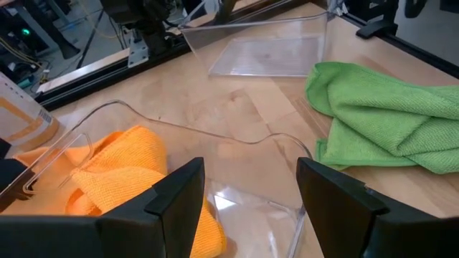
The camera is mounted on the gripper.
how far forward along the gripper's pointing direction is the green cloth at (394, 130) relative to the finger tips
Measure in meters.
0.115

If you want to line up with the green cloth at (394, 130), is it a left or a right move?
right

